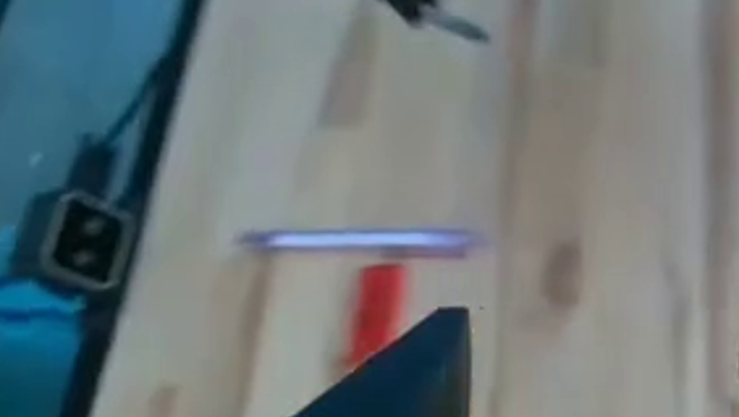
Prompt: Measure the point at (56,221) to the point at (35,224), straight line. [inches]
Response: 0.4 in

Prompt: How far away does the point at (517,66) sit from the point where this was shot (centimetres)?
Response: 43.6 cm

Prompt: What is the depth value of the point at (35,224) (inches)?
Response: 18.6 in

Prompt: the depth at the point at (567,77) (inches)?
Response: 16.5 in

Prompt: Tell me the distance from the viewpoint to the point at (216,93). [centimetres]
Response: 53.4 cm

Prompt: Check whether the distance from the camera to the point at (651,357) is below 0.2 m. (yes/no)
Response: no

